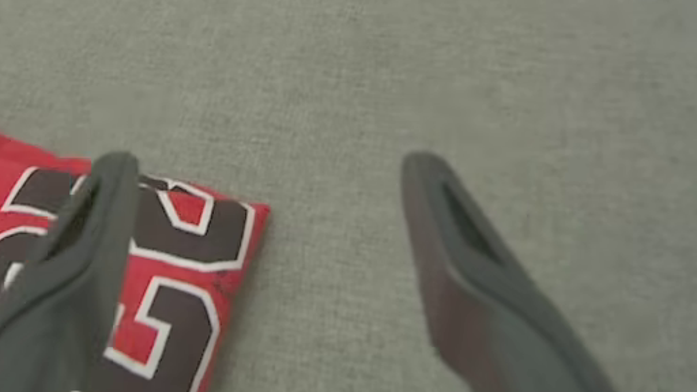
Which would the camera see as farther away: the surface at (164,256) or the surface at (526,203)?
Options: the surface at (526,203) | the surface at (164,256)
the surface at (526,203)
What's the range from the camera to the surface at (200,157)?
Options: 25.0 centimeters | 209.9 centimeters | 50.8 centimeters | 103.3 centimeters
25.0 centimeters
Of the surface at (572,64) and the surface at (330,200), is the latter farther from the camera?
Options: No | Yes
No
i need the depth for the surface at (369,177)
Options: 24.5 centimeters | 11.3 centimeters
24.5 centimeters
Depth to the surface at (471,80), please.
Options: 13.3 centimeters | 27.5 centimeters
27.5 centimeters
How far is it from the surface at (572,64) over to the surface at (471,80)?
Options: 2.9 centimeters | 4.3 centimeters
4.3 centimeters
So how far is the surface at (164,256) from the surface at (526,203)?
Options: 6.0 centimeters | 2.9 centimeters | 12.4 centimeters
12.4 centimeters
